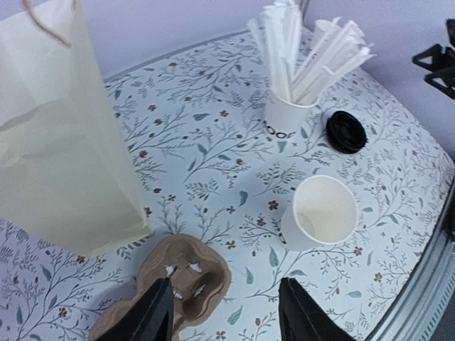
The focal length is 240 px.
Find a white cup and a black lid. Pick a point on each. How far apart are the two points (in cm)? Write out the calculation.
White cup: at (283, 116), depth ≈ 37.4 cm
Black lid: at (346, 134), depth ≈ 44.3 cm
Difference across the image ≈ 15.2 cm
Depth difference = 44.3 − 37.4 = 6.9 cm
Total distance = √(difference across the image² + depth difference²) = √(15.2² + 6.9²) = 16.7 cm
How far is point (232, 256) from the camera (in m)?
0.33
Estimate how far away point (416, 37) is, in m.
0.46
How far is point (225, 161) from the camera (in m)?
0.41
